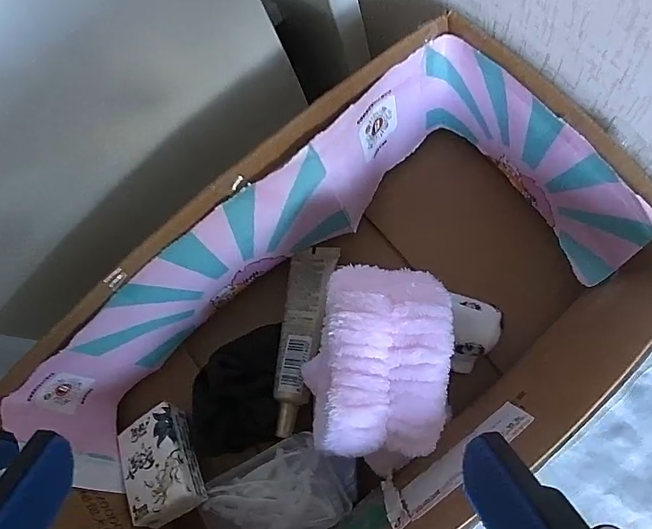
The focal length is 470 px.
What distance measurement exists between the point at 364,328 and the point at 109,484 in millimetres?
179

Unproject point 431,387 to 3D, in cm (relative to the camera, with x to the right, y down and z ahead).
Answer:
(4.8, 5.4, 20.3)

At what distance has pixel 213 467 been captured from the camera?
10.10 inches

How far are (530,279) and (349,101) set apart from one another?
0.457ft

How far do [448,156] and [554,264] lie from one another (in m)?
0.090

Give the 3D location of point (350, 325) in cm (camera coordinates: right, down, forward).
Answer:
(1.1, 2.6, 20.0)

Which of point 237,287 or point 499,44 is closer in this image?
point 499,44

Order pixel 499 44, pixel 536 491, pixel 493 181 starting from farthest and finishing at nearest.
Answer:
pixel 493 181
pixel 499 44
pixel 536 491

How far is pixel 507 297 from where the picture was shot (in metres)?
0.250

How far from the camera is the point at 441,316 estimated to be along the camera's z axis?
20.4 centimetres

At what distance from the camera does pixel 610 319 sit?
7.27 inches

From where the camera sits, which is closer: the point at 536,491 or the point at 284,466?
the point at 536,491

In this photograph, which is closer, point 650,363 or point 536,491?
point 536,491

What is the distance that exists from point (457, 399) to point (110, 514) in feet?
0.684

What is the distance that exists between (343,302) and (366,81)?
0.101 m

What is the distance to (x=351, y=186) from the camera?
0.248 m

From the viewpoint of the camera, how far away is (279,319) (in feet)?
0.904

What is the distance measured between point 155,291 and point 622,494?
29.6 centimetres

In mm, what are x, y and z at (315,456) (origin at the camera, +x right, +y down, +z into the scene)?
(-4, 100, 231)

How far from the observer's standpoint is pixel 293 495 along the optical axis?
22.8 cm

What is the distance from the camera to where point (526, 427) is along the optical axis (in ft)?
0.565

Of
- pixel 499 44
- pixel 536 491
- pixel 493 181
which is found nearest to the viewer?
pixel 536 491

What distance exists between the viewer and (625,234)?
0.194m
